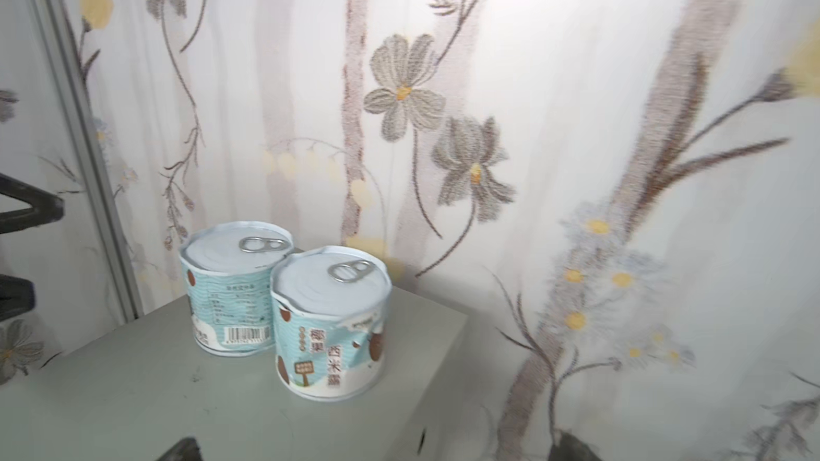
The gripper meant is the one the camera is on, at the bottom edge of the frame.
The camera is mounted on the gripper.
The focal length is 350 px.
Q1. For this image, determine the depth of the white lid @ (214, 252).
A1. ~238 mm.

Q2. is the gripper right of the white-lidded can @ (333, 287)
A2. Yes.

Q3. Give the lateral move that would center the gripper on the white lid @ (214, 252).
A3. Left by 106 mm.

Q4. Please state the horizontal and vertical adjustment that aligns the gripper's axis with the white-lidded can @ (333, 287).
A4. Left by 24 mm, then down by 25 mm.

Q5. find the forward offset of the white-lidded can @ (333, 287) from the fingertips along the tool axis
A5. ~122 mm.

